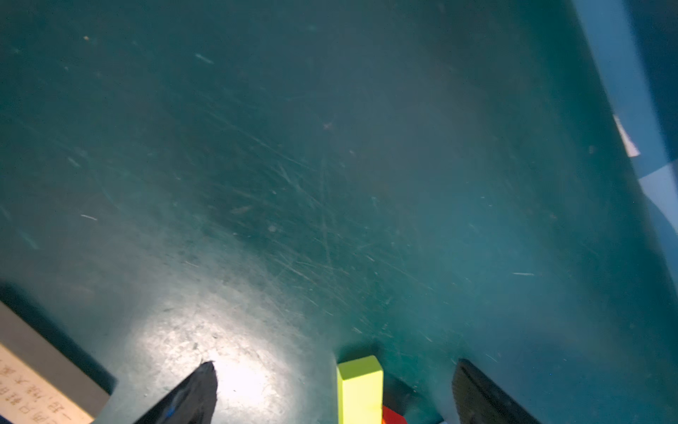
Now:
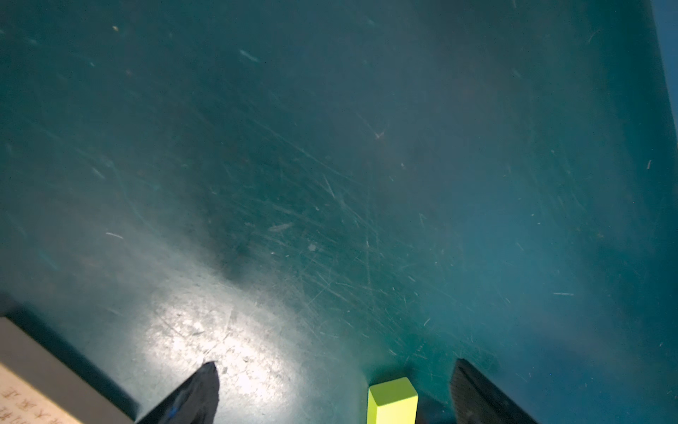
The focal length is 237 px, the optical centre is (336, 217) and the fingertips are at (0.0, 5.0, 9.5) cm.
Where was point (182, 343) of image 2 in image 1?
[154, 319]
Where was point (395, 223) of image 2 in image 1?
[349, 205]
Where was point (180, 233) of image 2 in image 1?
[148, 215]
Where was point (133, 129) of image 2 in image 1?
[103, 123]
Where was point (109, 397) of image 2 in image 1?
[86, 372]
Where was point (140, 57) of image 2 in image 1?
[108, 61]
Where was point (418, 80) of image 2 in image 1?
[360, 75]
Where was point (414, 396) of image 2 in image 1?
[378, 372]
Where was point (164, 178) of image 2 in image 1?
[132, 166]
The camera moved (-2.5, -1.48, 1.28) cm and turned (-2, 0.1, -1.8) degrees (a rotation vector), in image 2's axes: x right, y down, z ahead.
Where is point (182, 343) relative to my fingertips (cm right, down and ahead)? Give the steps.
In image 1: (154, 319)
Lens distortion: small
Corrected for the turn = (154, 319) rotated by (2, -0.1, 1.8) degrees = (153, 304)
Disparity in y = 304 - 343 = -39 px
Pixels from centre = 304 - 217 = 87 px
Depth = (focal length * move down - pixels from centre * move ahead) / disparity = (237 * (-1.48) - 87 * 1.28) / (-39) = (-350.76 - 111.36) / (-39) = -462.12 / (-39) = 11.8 cm
Right of the camera ~ -7.7 cm
Down from the camera ~ 5.8 cm
From the fingertips = (right, down, depth) - fingertips = (-7.7, 5.8, 11.8) - (0.0, 5.0, 9.5) = (-7.7, 0.8, 2.3) cm
Would the fingertips close on that exact spot? no
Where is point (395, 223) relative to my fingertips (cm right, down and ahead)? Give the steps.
In image 1: (349, 205)
Lens distortion: small
Corrected for the turn = (349, 205) rotated by (2, -0.1, 1.8) degrees = (349, 197)
Disparity in x = 349 - 395 = -46 px
Pixels from centre = 349 - 336 = 13 px
Depth = (focal length * move right - pixels from centre * move ahead) / disparity = (237 * (-2.5) - 13 * 1.28) / (-46) = (-592.5 - 16.64) / (-46) = -609.14 / (-46) = 13.2 cm
Right of the camera = (x - centre x) * depth / focal length = (395 - 336) * 13.2 / 237 = 3.3 cm
Down from the camera = (y - centre y) * depth / focal length = (223 - 217) * 13.2 / 237 = 0.3 cm
From the fingertips = (right, down, depth) - fingertips = (3.3, 0.3, 13.2) - (0.0, 5.0, 9.5) = (3.3, -4.7, 3.7) cm
Would the fingertips close on that exact spot? no
